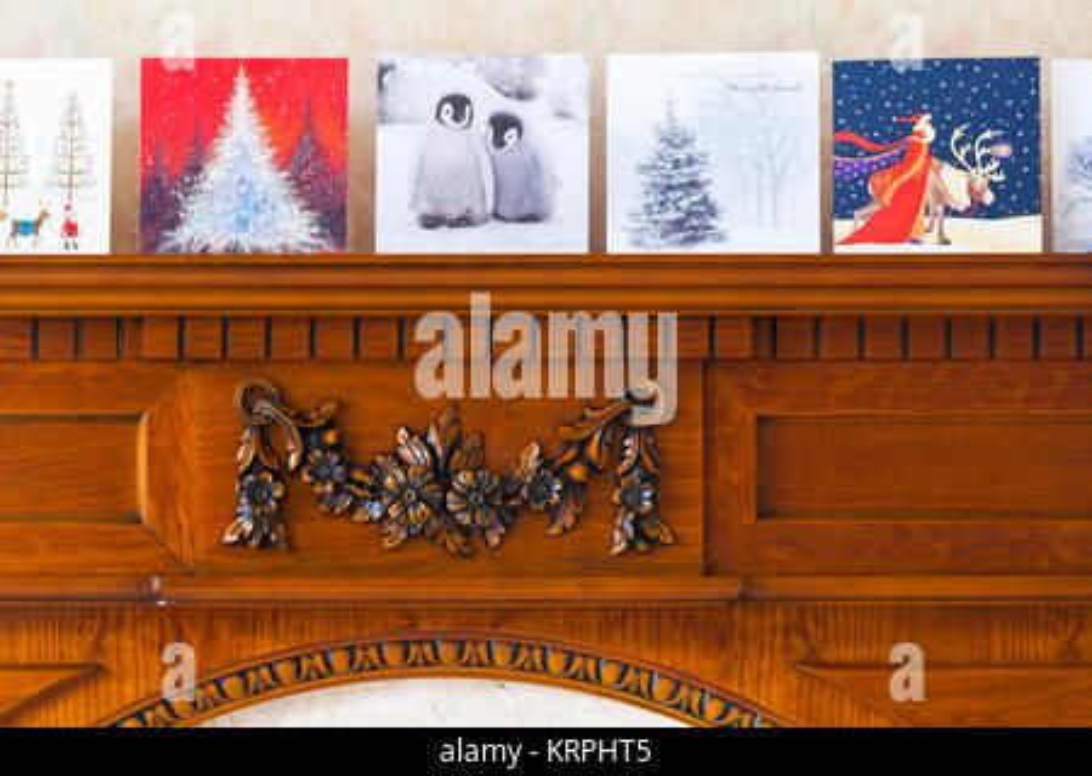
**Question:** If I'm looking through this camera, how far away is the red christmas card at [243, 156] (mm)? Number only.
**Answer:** 983

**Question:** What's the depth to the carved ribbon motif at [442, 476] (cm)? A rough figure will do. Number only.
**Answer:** 93

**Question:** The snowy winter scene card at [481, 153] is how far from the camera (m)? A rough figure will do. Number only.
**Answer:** 0.98

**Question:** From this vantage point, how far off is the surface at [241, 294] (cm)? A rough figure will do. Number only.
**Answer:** 90

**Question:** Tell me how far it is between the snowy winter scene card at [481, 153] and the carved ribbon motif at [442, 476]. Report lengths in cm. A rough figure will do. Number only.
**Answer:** 23

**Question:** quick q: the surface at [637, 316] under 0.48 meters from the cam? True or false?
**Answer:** False

